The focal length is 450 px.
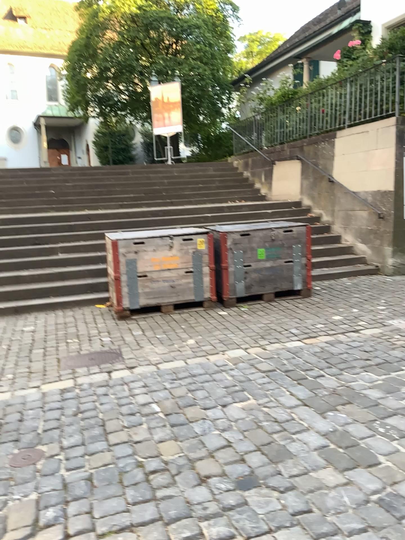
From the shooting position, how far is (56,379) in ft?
11.4

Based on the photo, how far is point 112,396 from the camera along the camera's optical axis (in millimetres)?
3105

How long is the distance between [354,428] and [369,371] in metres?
0.89

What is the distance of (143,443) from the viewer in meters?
2.49

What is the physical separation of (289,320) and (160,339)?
1.41 m

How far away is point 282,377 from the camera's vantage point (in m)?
3.28

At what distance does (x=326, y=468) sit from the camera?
216 centimetres

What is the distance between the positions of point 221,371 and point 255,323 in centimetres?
136

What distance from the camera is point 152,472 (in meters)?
2.20

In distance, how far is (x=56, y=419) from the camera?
2.83m

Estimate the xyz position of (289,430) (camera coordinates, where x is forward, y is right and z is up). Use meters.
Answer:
(2.55, 0.50, -0.94)

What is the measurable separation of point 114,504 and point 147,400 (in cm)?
102

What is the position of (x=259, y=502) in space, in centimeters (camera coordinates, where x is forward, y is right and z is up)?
(195, 25, -104)

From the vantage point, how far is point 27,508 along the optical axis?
200 centimetres

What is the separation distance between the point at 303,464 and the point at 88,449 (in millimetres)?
1152

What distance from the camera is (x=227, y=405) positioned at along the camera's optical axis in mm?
2912

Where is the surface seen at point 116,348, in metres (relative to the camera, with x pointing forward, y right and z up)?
(4.09, -0.78, -0.77)
